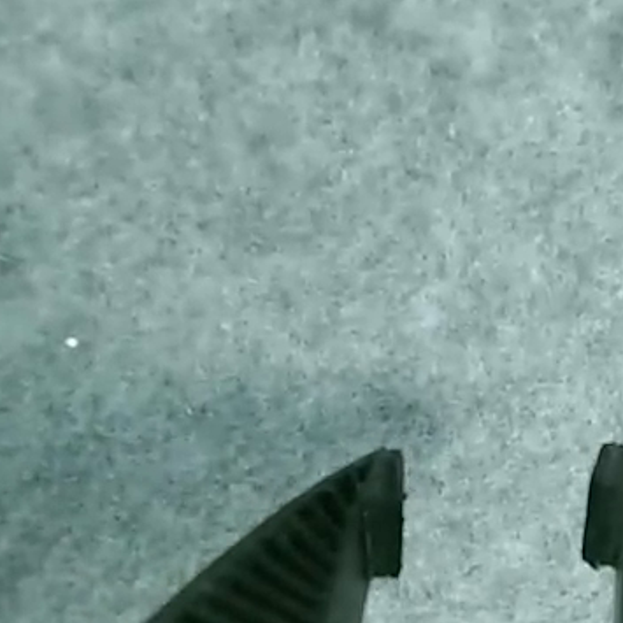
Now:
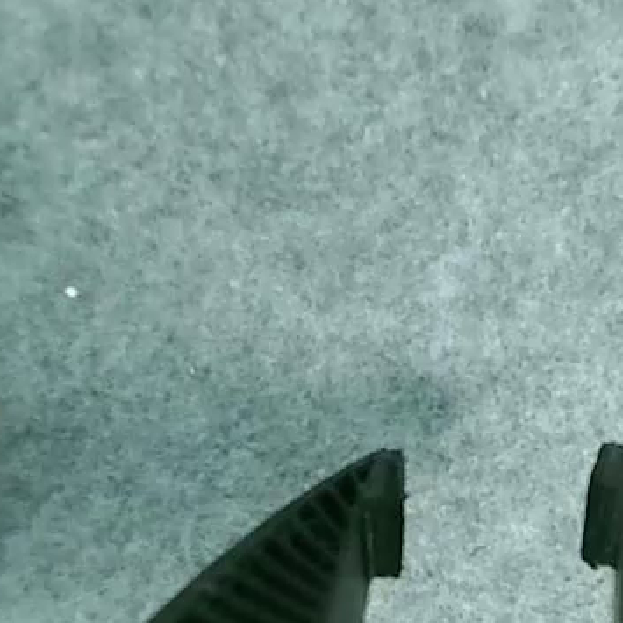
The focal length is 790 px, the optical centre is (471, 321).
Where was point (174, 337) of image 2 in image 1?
[171, 380]
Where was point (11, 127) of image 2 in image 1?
[8, 190]
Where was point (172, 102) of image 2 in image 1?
[159, 158]
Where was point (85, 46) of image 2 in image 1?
[74, 111]
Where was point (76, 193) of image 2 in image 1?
[71, 249]
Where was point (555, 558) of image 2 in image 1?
[549, 573]
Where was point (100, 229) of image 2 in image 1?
[96, 281]
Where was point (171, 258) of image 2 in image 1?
[164, 305]
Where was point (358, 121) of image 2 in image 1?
[336, 165]
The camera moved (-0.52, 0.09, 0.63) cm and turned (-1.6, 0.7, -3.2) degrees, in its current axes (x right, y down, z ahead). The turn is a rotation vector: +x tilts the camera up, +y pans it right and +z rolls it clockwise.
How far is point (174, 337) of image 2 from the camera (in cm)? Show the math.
Match in image 1: (171, 380)
Lens distortion: small
With the camera's turn undone = (171, 380) rotated by (1.6, -0.7, 3.2) degrees = (158, 341)
Disparity in x = 158 - 174 = -16 px
Pixels from centre = 158 - 471 = -313 px
Depth = (focal length × move right - pixels from centre × move ahead) / disparity = (790 × (-0.52) - (-313) × 0.63) / (-16) = (-410.8 - (-197.19)) / (-16) = -213.61 / (-16) = 13.4 cm
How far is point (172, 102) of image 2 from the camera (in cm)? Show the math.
Match in image 1: (159, 158)
Lens distortion: small
With the camera's turn undone = (159, 158) rotated by (1.6, -0.7, 3.2) degrees = (156, 116)
Disparity in x = 156 - 172 = -16 px
Pixels from centre = 156 - 471 = -315 px
Depth = (focal length × move right - pixels from centre × move ahead) / disparity = (790 × (-0.52) - (-315) × 0.63) / (-16) = (-410.8 - (-198.45)) / (-16) = -212.35 / (-16) = 13.3 cm
